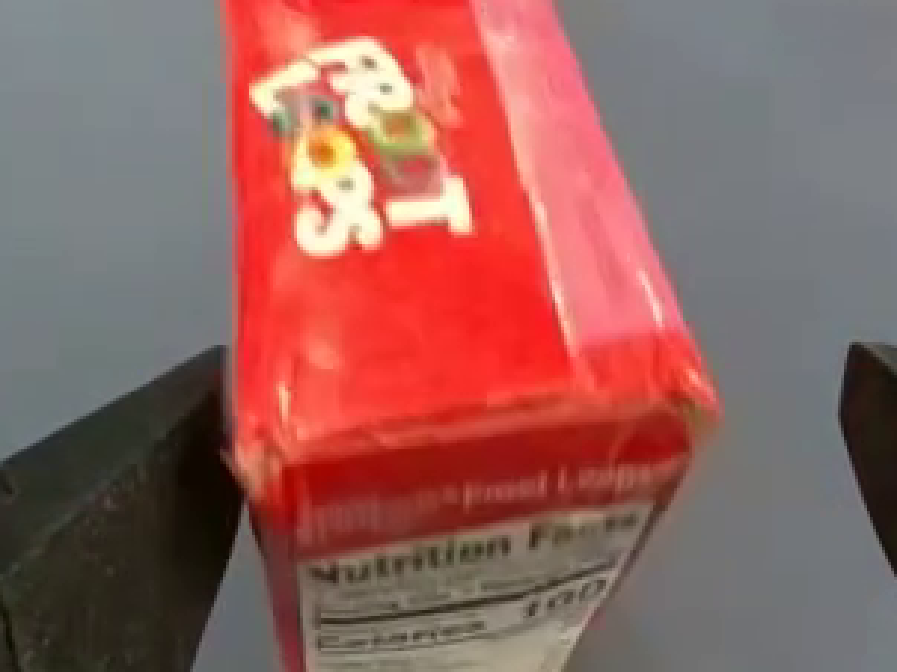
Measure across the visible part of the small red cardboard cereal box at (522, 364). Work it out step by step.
Physical span: about 4.1 cm
Edge pixels: (233, 374), (699, 358)
Span in the image = sqrt((699 - 233)^2 + (374 - 358)^2) = 466 px
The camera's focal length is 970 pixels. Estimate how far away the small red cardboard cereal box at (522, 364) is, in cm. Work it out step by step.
Depth = focal length * physical span / span in the image = 970 * 4.1 / 466 = 8.5 cm
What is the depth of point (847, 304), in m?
0.250
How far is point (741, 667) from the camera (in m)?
0.191
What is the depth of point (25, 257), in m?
0.242
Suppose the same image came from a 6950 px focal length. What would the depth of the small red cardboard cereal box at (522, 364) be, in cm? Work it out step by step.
Depth = focal length * physical span / span in the image = 6950 * 4.1 / 466 = 61.1 cm
